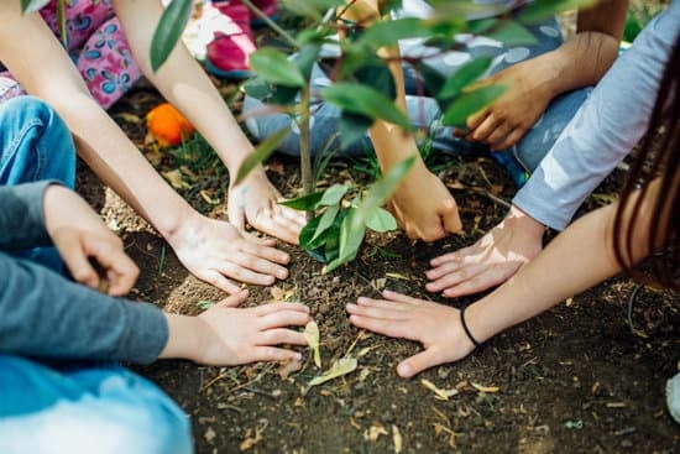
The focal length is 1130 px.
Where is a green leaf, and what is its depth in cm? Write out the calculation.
Location: (365, 212)
Edges: (325, 272), (414, 155)
Apparent size = √((414 - 325)² + (272 - 155)²) = 147 px
Real size ≈ 13.0 cm
Distance = focal length × real size / apparent size = 1130 × 13.0 / 147 = 99.9 cm
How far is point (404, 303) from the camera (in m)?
1.302
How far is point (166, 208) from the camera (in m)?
1.377
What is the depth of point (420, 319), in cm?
127.3
